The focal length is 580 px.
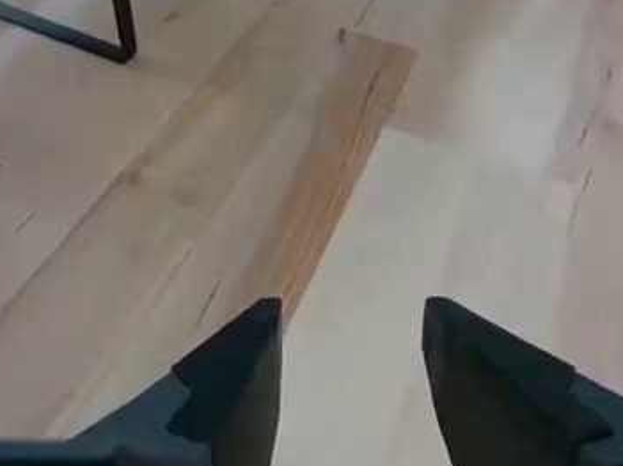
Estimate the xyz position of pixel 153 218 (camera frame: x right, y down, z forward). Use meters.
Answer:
(-0.063, -0.006, 0.229)

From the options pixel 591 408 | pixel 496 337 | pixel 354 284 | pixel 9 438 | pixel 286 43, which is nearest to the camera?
pixel 591 408

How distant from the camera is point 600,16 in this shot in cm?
37.0

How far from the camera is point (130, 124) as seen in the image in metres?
0.262

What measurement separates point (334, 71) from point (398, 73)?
0.115ft

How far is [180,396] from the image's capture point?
6.7 cm

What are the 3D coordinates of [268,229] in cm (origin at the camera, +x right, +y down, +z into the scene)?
(-1.7, -0.2, 23.2)

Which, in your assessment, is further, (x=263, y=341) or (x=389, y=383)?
(x=389, y=383)

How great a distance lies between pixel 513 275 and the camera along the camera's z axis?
0.755 feet

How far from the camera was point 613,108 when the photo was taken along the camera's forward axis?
0.308m

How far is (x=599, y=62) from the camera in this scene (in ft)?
1.098

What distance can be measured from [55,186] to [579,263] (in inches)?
8.58

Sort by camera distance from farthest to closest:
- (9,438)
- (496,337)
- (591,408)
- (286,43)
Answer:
(286,43)
(9,438)
(496,337)
(591,408)

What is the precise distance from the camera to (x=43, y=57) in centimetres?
28.6

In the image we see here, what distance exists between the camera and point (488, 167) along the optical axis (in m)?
0.269

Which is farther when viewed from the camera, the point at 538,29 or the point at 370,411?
the point at 538,29

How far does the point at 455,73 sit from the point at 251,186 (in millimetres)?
142

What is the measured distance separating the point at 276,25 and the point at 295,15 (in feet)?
0.056

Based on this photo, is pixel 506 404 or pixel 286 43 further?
pixel 286 43

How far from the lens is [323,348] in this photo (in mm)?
201

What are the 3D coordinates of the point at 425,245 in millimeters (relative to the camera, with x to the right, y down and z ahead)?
(46, 5, 235)

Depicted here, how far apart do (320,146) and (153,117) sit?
79mm

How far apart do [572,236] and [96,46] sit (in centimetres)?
24.7
